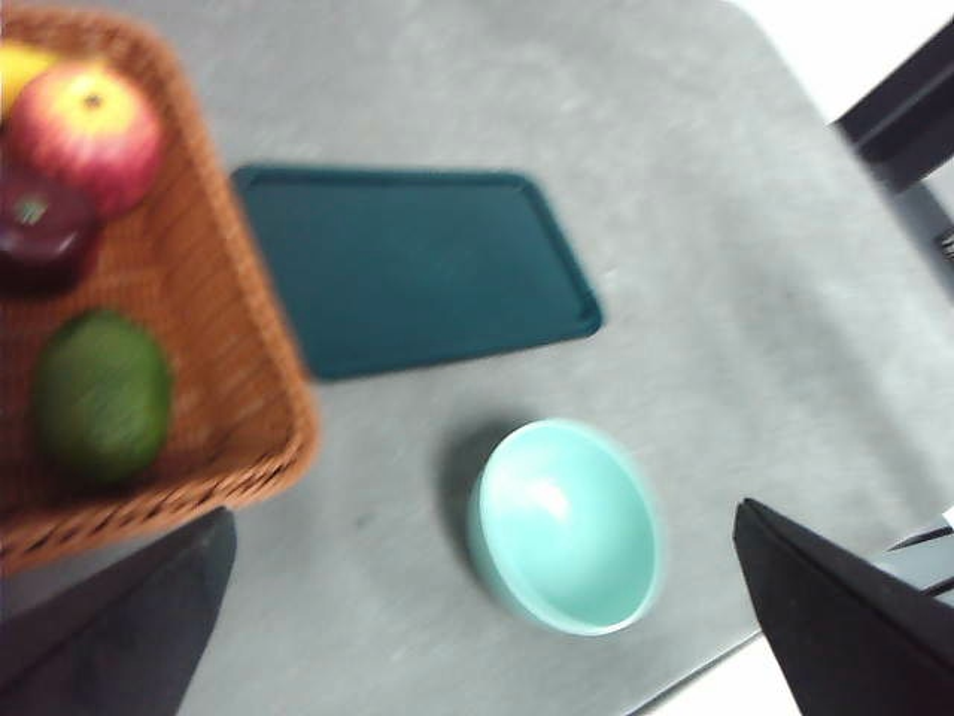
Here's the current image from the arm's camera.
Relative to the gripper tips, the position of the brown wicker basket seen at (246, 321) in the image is higher.
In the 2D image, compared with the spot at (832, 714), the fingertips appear higher.
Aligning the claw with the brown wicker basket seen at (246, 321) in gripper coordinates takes 12cm to the left and 3cm down.
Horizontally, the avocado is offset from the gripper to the left.
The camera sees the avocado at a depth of 29cm.
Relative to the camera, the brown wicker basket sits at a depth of 34cm.
